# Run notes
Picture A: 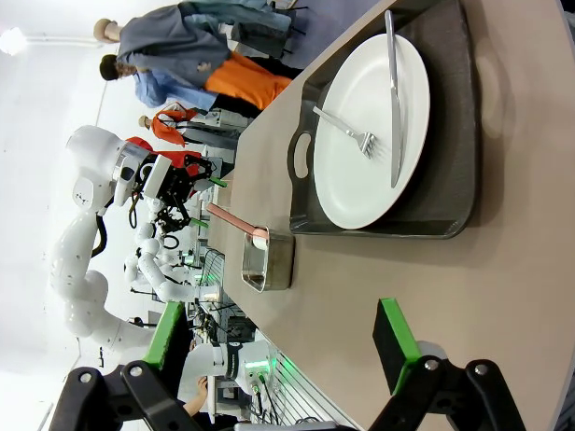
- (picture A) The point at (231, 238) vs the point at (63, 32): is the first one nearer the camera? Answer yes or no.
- Yes
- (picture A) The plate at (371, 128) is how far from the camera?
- 41.8 cm
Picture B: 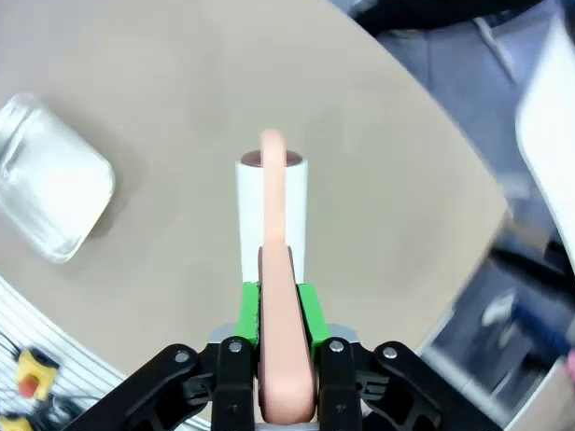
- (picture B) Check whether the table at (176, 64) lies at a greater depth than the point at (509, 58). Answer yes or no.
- No
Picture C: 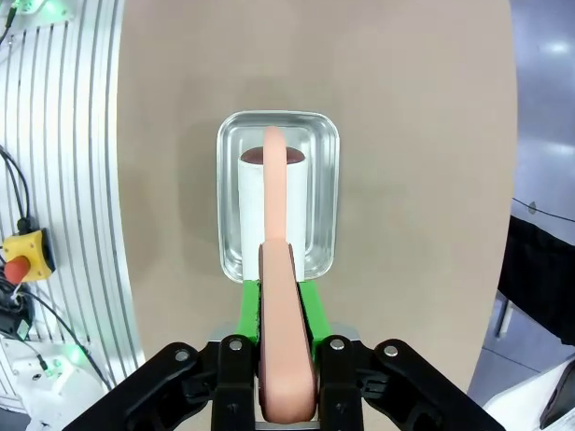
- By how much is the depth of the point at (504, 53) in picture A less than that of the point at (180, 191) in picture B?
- 15.7 cm
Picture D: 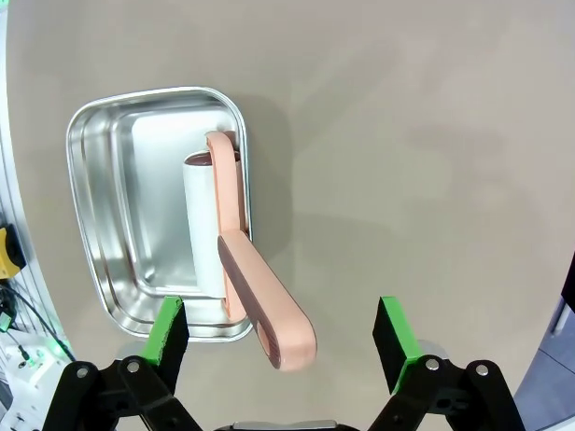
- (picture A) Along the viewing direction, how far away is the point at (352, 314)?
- 43.3 cm
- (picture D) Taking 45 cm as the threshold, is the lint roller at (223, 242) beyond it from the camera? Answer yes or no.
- No
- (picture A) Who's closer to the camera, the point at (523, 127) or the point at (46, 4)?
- The point at (523, 127)
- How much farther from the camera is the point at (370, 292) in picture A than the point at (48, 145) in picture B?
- 9.5 cm
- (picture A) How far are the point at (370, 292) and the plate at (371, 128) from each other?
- 20.8 cm
